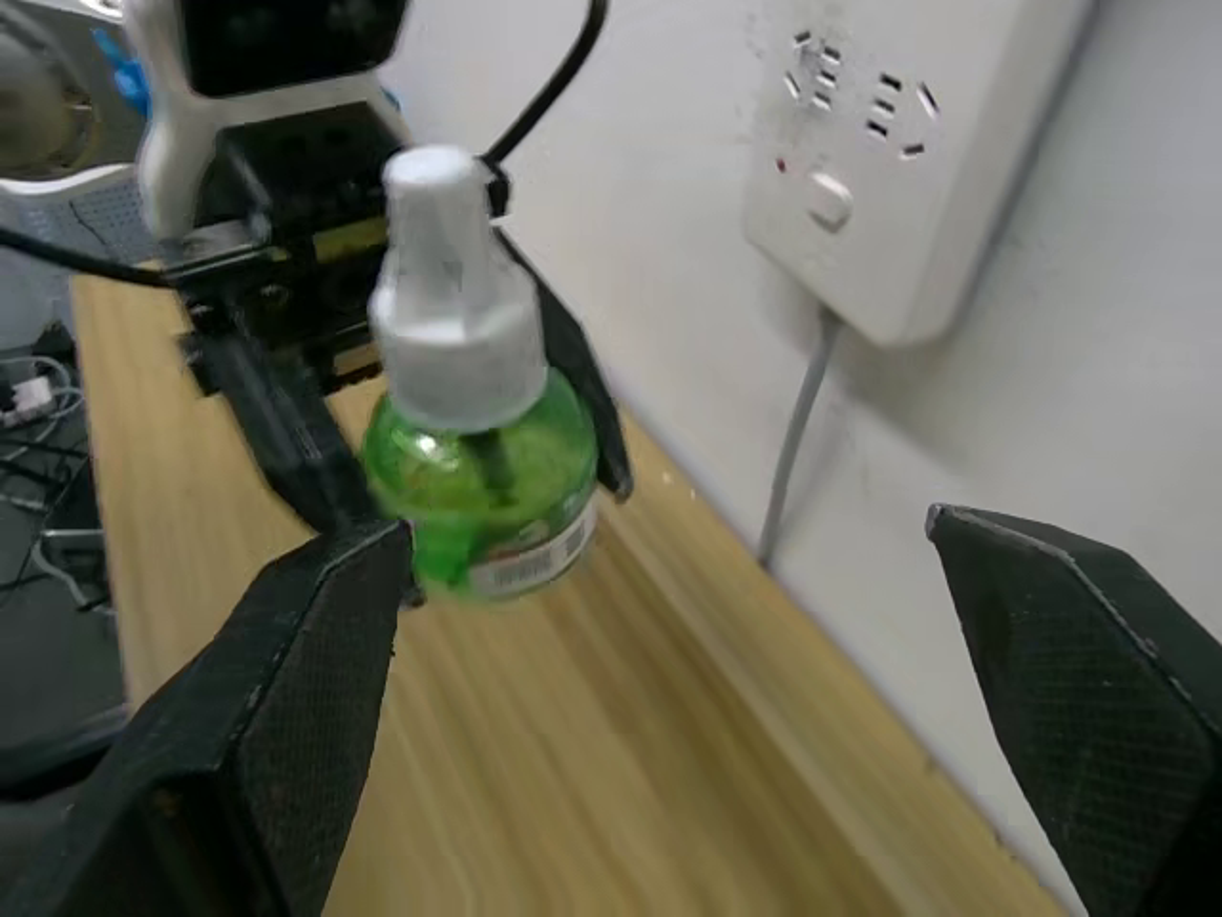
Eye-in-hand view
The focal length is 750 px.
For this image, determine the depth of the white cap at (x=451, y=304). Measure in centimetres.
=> The depth is 10.7 cm.
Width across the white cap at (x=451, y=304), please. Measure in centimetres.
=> It measures about 2.4 cm.
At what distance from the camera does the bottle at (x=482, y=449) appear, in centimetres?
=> 12.3 cm from the camera.
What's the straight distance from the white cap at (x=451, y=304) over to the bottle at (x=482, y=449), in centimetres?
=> Looks like 2.7 cm.
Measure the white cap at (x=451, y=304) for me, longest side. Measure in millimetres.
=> I make the white cap at (x=451, y=304) about 44 mm.
